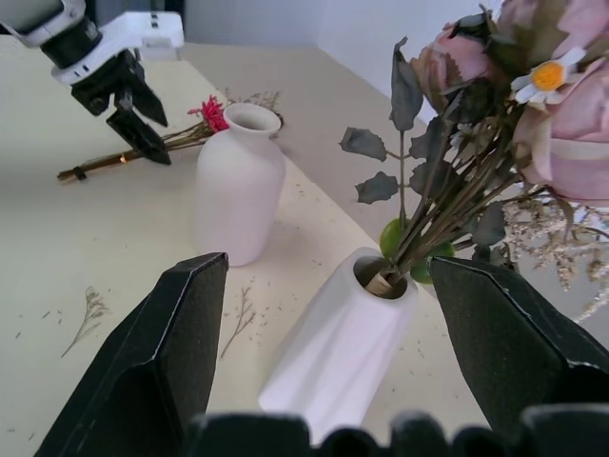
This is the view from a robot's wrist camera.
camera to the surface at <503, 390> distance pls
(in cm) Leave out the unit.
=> 7.1
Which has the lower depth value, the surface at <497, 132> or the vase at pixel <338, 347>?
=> surface at <497, 132>
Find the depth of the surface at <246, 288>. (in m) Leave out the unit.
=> 0.351
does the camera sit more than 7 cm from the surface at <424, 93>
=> yep
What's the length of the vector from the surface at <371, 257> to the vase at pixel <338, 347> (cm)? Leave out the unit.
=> 5.3
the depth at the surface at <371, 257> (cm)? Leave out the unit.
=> 21.1
